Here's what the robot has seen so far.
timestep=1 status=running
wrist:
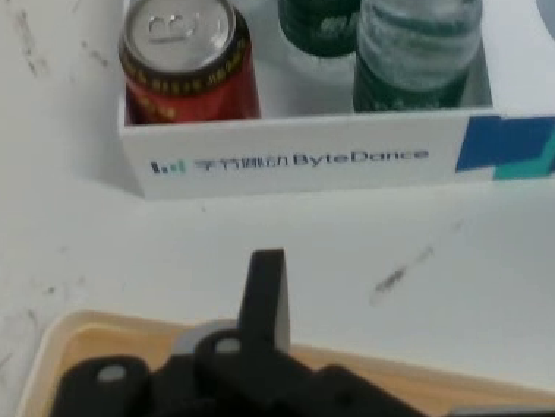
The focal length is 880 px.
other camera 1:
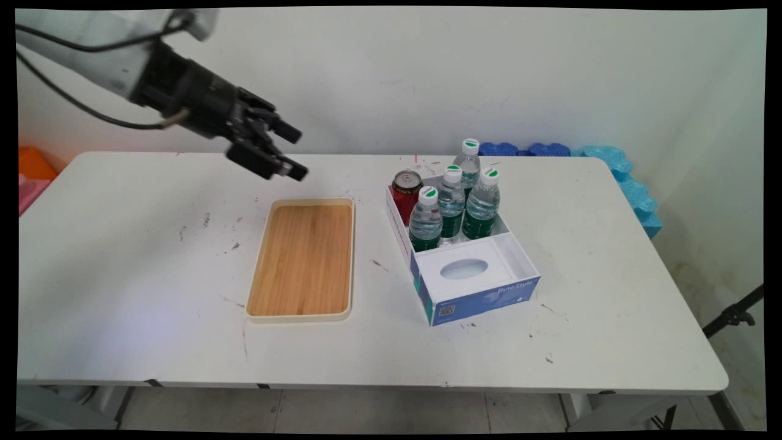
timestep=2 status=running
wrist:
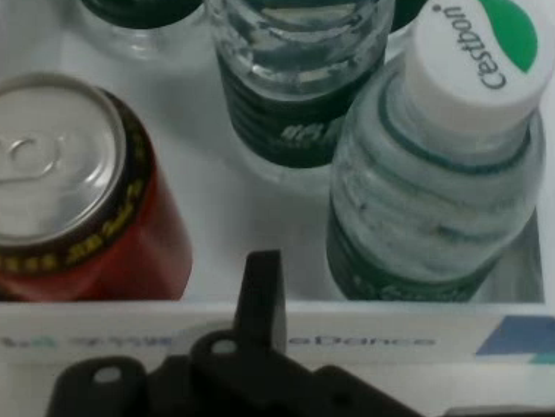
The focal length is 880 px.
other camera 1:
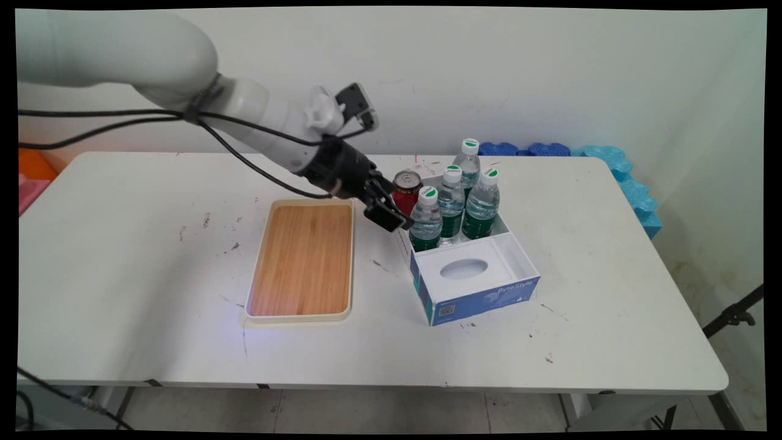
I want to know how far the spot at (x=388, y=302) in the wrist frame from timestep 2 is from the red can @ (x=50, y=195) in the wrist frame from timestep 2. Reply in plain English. It's about 10.6 cm.
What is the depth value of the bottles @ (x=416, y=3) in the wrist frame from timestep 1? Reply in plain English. Looks like 38.3 cm.
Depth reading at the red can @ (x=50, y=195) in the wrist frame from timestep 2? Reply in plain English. It's roughly 25.2 cm from the lens.
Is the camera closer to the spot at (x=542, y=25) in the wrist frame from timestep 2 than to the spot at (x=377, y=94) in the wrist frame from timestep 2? Yes.
